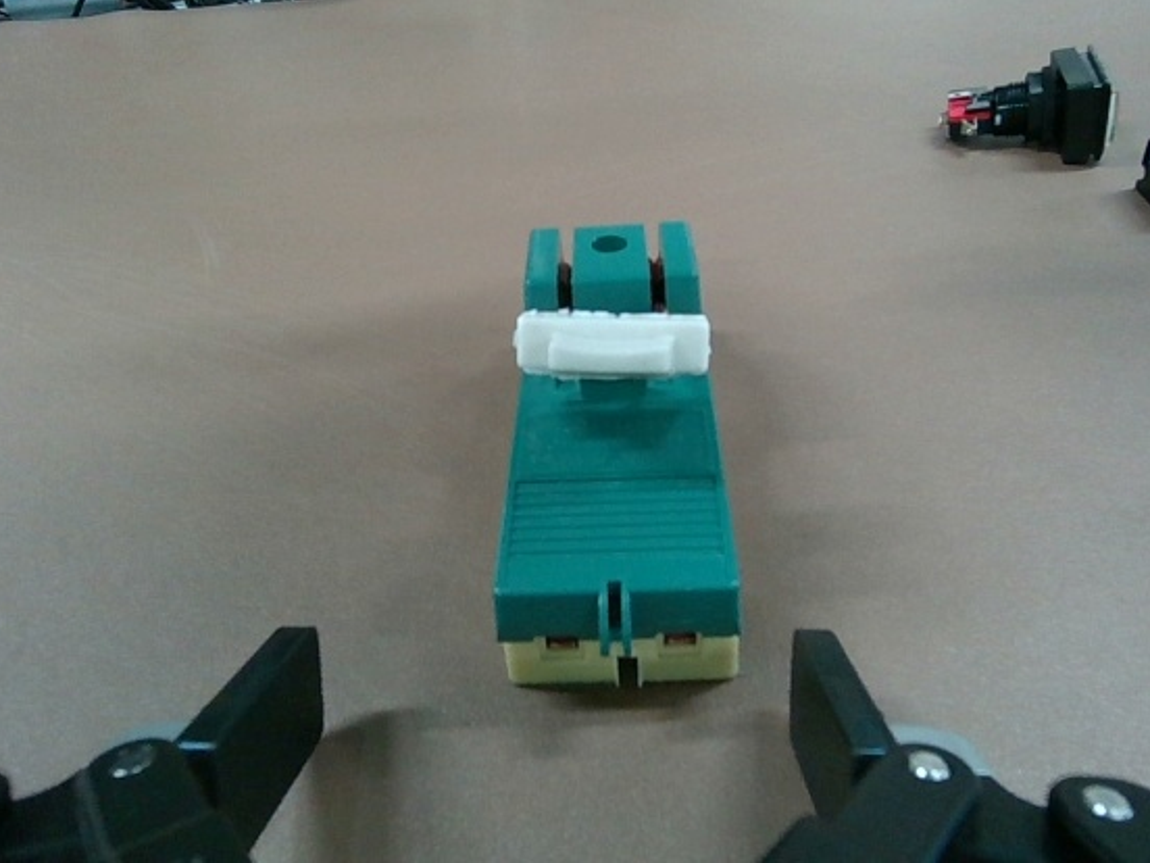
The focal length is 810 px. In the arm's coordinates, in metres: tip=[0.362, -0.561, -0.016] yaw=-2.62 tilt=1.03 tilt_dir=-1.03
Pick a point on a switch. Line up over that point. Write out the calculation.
Switch: pixel (617, 488)
Spot straight below the gripper: (555, 677)
Offset right in the picture ≈ 0.015 m
Offset up in the picture ≈ 0.017 m
Picture right, in the arm's axes = (cos(yaw), sin(yaw)) = (cos(-2.62), sin(-2.62)) = (-0.867, -0.498)
Picture up, in the arm's axes = (-sin(yaw), cos(yaw)) = (0.498, -0.867)
Move = offset right × picture right + offset up × picture up = 0.015 × (-0.867, -0.498) + 0.017 × (0.498, -0.867) = (-0.005, -0.022) m
Target = tip + move = (0.362, -0.561) + (-0.005, -0.022) = (0.357, -0.583) m
Distance to move = √((-0.005)² + (-0.022)²) = 0.023 m
Lined up already (within 0.02 m)? 0.023 ≥ 0.02, so no
